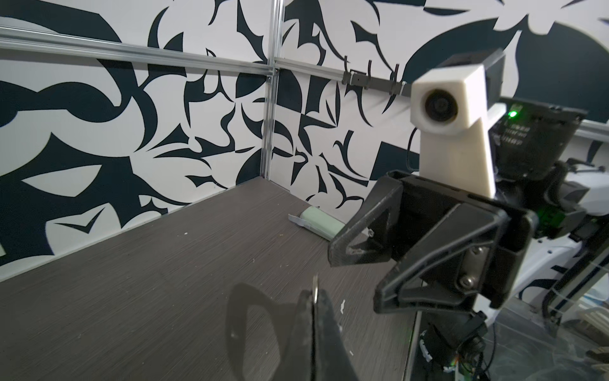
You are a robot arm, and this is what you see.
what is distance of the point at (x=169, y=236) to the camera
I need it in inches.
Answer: Depth: 23.0 in.
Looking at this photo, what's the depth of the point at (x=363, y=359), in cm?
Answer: The camera is 41.0 cm from the point at (x=363, y=359).
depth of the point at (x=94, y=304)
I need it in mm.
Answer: The depth is 410 mm.
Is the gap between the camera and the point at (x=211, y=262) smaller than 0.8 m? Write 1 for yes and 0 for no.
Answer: 1
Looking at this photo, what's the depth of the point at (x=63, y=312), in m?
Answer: It's roughly 0.389 m from the lens.
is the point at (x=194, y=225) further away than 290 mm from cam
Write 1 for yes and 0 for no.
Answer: 1
